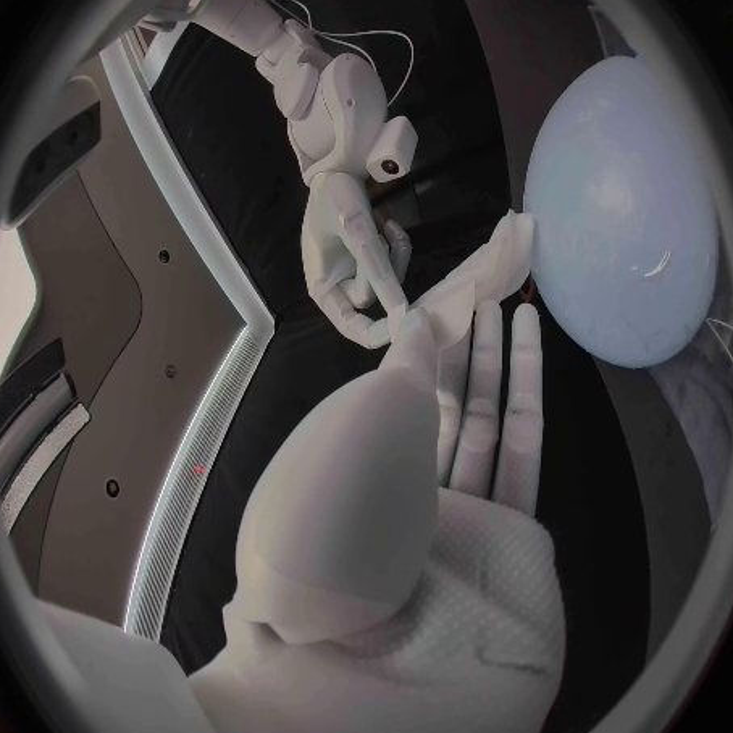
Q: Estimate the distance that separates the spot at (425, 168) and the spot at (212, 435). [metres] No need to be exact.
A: 1.60 metres
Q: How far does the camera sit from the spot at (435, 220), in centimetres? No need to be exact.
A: 99 centimetres
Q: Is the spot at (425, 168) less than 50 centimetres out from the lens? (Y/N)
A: N
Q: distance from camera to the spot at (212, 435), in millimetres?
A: 1075 millimetres
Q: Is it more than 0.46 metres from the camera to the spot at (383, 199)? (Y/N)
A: Y
